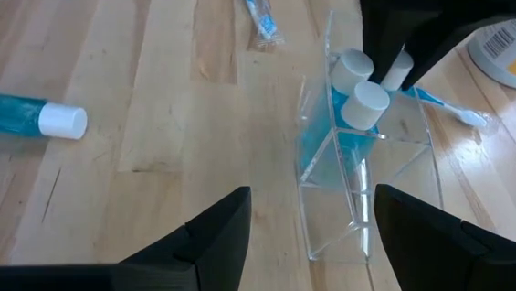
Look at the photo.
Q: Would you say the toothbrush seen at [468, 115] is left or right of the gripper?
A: Right
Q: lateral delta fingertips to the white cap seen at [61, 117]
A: Left: 164mm
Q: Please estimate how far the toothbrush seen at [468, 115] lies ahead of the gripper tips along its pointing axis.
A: ~221mm
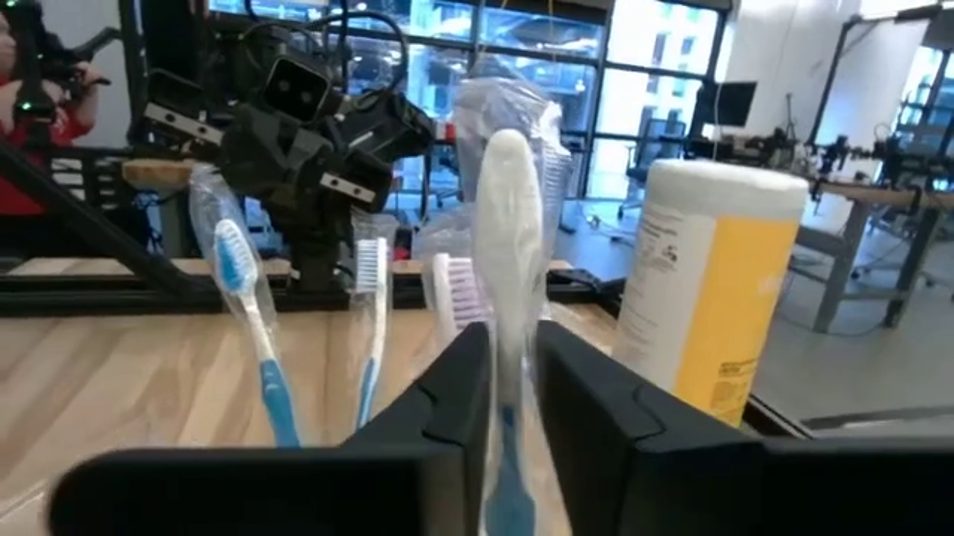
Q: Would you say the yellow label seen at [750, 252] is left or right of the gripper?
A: Right
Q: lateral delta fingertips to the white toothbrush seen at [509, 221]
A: Left: 3mm
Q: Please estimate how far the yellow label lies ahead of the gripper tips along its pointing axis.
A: ~207mm
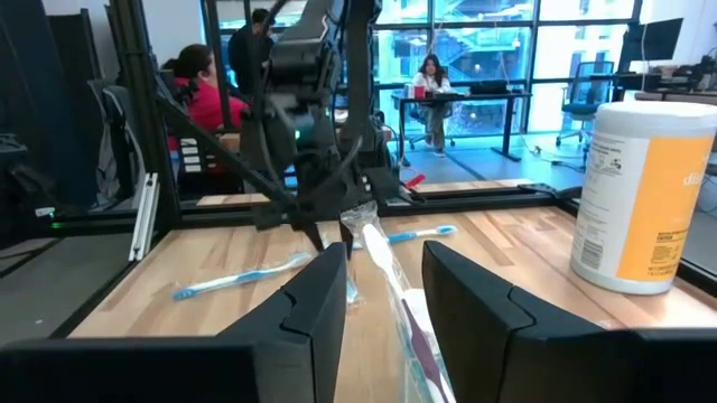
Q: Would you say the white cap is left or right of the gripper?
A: Right
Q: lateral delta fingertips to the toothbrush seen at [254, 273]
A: Left: 148mm
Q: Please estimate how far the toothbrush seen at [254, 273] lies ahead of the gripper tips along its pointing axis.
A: ~327mm
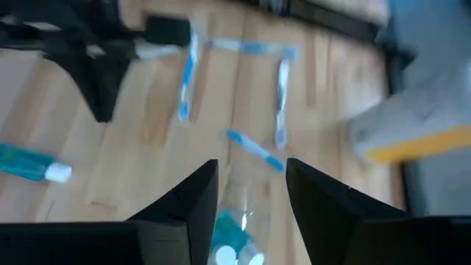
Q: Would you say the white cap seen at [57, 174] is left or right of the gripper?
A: Left
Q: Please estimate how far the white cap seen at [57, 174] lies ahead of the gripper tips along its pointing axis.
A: ~164mm
